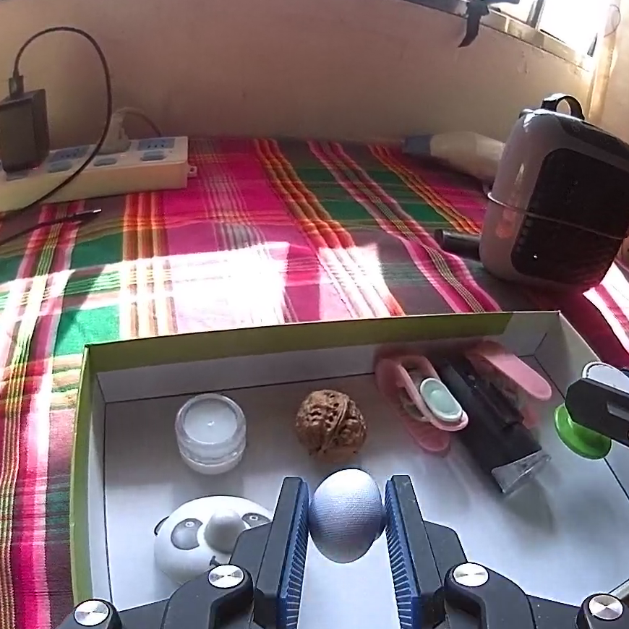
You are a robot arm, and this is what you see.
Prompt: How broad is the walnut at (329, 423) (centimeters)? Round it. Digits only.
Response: 3

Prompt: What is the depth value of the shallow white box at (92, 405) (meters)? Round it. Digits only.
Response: 0.15

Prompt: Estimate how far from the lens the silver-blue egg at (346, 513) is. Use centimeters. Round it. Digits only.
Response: 11

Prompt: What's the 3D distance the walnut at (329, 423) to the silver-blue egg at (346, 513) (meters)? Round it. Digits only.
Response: 0.06

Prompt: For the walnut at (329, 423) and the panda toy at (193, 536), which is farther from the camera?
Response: walnut

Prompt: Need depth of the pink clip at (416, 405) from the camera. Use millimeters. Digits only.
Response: 188

